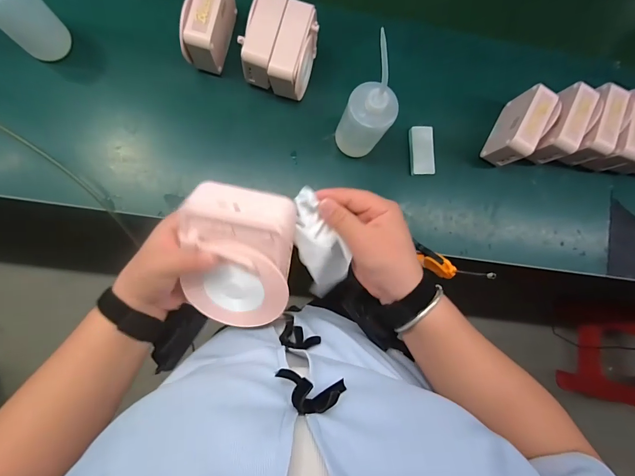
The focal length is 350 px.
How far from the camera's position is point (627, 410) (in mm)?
1223

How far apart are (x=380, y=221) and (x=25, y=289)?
5.043 feet

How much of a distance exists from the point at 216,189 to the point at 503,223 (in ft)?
1.90

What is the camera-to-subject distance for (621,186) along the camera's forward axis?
27.77 inches

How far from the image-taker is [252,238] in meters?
0.31

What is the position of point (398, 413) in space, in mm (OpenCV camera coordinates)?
(56, 122, 244)

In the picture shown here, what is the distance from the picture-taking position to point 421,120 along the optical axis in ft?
2.22

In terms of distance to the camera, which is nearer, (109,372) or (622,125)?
(109,372)

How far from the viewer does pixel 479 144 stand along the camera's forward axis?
683 mm

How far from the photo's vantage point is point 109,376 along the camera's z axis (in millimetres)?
337

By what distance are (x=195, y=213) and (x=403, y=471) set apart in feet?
0.78

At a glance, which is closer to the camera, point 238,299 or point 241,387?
point 241,387

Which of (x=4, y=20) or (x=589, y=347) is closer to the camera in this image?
(x=4, y=20)

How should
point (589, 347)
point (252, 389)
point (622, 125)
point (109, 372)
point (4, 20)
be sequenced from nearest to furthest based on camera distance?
point (252, 389) → point (109, 372) → point (4, 20) → point (622, 125) → point (589, 347)

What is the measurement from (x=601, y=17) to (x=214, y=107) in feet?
3.91

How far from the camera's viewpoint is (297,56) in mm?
548

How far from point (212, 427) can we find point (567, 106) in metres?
0.71

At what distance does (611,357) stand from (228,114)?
174.6 centimetres

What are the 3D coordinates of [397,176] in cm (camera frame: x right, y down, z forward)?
(15.1, -11.8, 66.9)

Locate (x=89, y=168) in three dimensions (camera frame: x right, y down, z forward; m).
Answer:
(-0.417, -0.127, 0.645)

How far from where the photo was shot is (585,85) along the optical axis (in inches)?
23.83

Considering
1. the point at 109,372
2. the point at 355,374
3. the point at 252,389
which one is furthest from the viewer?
the point at 109,372

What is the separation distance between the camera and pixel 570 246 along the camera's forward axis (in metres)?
0.69
